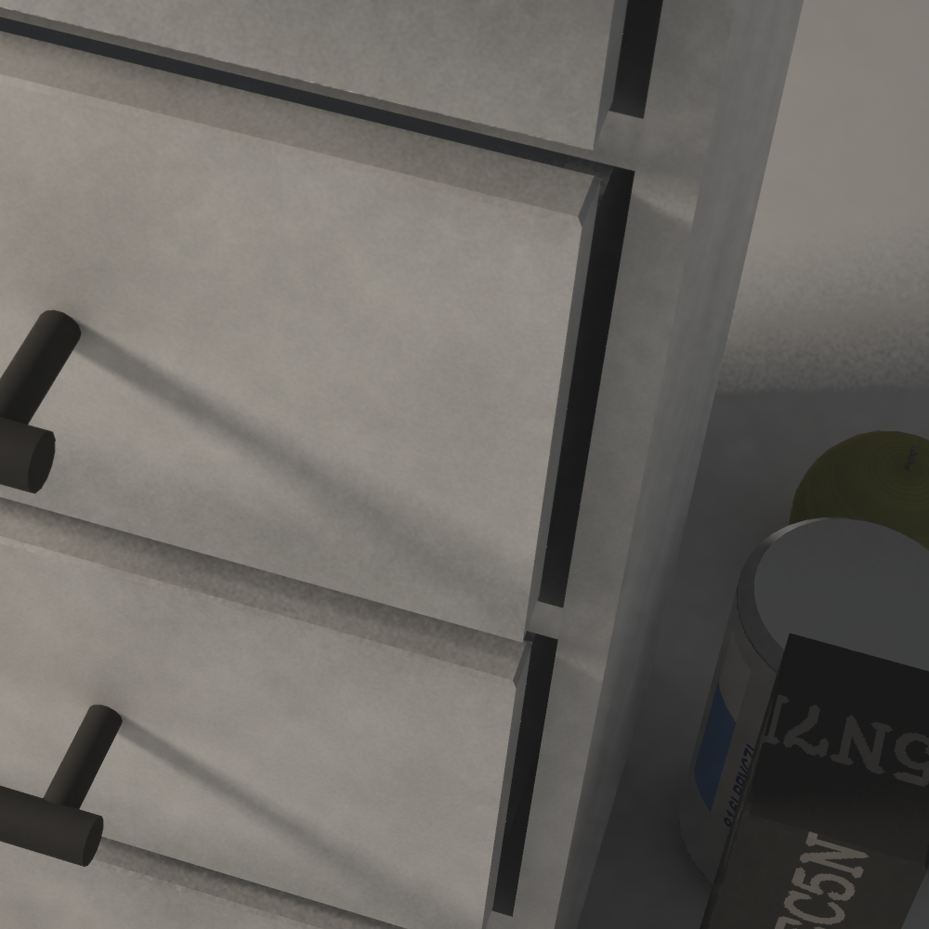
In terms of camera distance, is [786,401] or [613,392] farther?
[786,401]

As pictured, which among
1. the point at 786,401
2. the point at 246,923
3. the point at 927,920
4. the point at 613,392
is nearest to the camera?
the point at 613,392

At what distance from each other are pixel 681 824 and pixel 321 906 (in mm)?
184

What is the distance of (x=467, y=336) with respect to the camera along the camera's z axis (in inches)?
13.25

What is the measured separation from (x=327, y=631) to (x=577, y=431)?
0.063 meters

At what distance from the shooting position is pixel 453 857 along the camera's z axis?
0.455 m

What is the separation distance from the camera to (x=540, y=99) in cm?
29.7

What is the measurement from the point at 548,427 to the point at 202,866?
193mm

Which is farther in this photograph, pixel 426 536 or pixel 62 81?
pixel 426 536

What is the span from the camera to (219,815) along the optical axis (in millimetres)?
472

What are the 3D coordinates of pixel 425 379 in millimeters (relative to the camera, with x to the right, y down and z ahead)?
(-7, -14, 347)

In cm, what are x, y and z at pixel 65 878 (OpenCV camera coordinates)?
(-10.0, 10.3, 51.7)

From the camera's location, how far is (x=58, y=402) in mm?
380

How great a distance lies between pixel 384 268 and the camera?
1.086 feet

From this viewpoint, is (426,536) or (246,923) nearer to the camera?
(426,536)

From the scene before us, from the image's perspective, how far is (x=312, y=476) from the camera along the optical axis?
1.227 ft

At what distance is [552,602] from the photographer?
1.316 feet

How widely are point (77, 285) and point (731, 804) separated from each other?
0.322 metres

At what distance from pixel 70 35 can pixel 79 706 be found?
0.164 m

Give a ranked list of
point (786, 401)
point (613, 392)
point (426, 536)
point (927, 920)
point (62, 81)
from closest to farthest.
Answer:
1. point (62, 81)
2. point (613, 392)
3. point (426, 536)
4. point (927, 920)
5. point (786, 401)

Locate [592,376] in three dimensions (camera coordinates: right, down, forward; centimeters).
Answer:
(2.5, -1.7, 41.0)

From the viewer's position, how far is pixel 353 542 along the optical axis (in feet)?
1.262

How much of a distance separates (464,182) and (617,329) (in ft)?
0.136
